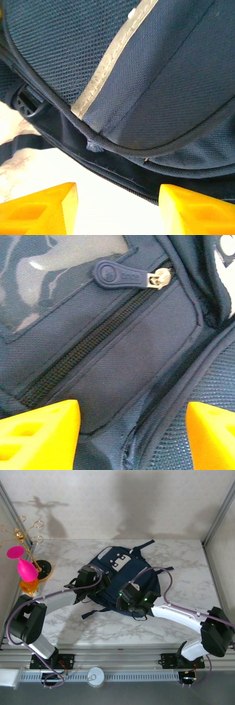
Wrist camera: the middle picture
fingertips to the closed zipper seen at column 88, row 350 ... 0.038 metres
